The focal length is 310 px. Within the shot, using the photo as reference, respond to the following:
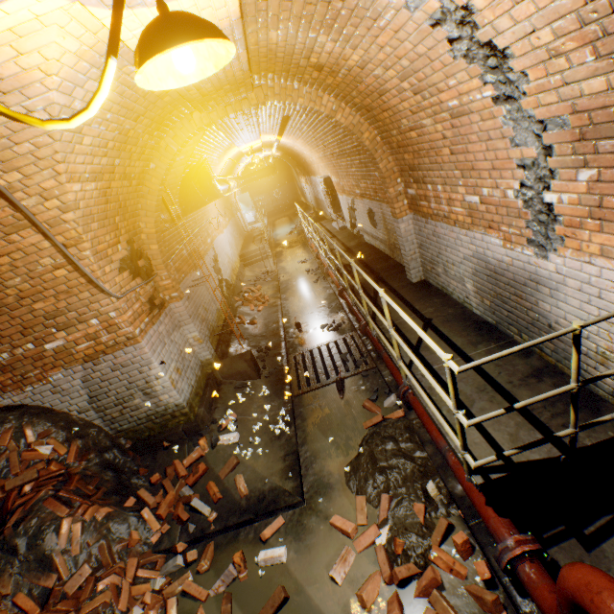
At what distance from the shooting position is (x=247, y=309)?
374 inches

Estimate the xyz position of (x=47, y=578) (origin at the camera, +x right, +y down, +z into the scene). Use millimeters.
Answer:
(-2770, 2904, 3277)

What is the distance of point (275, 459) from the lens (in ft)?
14.6

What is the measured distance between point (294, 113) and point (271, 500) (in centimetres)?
694

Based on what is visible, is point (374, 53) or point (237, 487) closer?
point (374, 53)

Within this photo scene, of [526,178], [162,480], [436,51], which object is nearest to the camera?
[436,51]

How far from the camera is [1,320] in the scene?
3.83 m

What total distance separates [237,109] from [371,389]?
15.8 ft

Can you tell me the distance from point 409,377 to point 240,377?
379cm

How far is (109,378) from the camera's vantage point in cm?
446

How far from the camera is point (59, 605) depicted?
10.4ft

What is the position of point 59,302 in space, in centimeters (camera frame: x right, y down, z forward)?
(-309, -5, 384)

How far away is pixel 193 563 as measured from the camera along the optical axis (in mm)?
3703

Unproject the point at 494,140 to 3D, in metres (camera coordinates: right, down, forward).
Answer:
(1.65, -1.46, 2.70)

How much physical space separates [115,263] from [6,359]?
6.50ft

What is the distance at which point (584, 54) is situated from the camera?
164 centimetres

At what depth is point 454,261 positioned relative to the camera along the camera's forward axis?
14.7 ft

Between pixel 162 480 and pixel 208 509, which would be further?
pixel 162 480

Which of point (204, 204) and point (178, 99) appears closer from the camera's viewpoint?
point (178, 99)

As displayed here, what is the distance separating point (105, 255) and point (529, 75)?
447 centimetres

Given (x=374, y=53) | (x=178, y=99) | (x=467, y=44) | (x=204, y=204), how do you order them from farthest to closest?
1. (x=204, y=204)
2. (x=178, y=99)
3. (x=374, y=53)
4. (x=467, y=44)

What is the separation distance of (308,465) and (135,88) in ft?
15.8

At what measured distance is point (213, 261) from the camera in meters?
9.24
